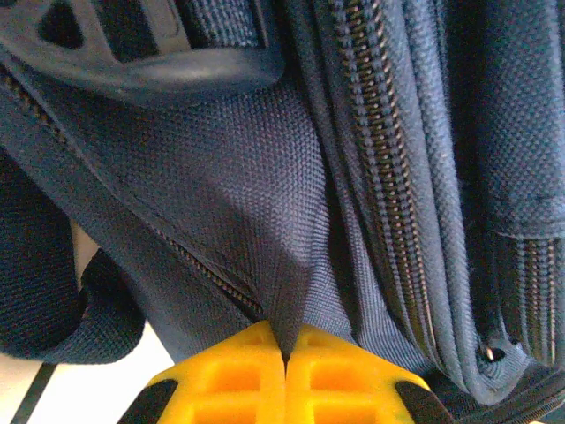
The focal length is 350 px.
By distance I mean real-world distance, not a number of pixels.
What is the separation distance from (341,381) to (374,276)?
26 mm

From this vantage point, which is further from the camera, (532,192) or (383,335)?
(383,335)

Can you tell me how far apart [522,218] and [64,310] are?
112mm

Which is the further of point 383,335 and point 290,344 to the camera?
point 383,335

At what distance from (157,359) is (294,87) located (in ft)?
0.33

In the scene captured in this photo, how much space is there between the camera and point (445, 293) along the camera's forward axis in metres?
0.08

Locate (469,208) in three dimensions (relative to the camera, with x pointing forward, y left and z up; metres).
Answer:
(0.083, -0.045, 0.001)

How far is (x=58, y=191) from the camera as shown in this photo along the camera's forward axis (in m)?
0.07

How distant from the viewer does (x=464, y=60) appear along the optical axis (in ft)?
0.23

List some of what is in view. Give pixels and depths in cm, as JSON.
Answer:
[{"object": "navy backpack", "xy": [222, 203], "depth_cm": 7.0}]

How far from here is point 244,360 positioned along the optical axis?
0.07 m

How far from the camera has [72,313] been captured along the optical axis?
0.303ft

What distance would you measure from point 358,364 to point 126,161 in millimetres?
62

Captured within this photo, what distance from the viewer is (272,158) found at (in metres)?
0.07

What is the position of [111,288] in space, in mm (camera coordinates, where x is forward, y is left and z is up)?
(100, 49, -22)

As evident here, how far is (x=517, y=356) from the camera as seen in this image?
0.349 feet

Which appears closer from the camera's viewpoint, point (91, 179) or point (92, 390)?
point (91, 179)

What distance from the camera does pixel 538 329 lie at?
0.09m
